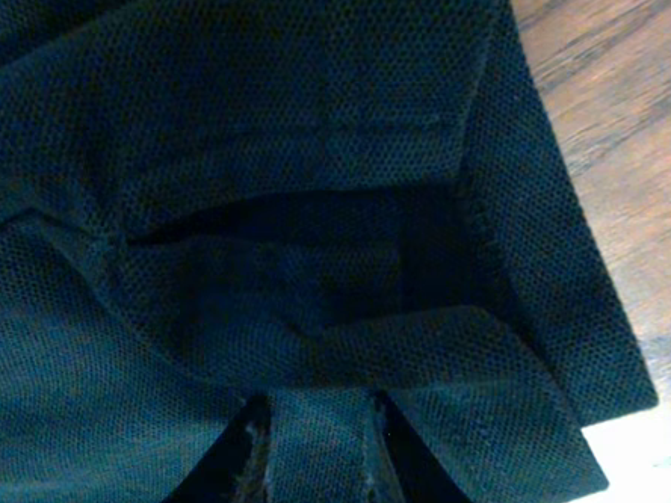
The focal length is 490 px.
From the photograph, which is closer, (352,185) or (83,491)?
(352,185)

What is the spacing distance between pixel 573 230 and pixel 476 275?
16 mm

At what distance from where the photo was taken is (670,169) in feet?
0.273

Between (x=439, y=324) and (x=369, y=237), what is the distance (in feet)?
0.060

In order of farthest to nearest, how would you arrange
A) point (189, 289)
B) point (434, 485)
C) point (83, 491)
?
point (83, 491) → point (189, 289) → point (434, 485)

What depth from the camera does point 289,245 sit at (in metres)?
0.082

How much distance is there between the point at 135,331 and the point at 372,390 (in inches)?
1.66

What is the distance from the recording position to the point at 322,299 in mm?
85

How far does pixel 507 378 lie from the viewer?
0.269 feet

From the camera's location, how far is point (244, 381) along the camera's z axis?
85mm

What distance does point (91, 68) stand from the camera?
0.221ft

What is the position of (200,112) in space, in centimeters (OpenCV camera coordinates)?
(-2.0, -2.0, 7.2)

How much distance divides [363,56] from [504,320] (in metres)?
0.048

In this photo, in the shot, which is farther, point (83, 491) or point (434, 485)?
point (83, 491)

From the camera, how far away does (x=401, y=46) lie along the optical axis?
68 mm

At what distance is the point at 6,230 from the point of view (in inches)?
3.06

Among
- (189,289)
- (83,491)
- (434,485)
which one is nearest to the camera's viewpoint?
(434,485)

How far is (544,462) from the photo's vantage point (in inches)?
3.54

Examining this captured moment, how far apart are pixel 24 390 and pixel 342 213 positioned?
0.069 metres

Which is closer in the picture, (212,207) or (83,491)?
(212,207)

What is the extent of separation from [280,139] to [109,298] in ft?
0.126

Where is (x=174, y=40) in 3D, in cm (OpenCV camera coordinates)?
(-2.2, -2.9, 6.7)

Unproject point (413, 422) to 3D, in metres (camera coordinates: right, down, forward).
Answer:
(0.014, 0.031, 0.089)
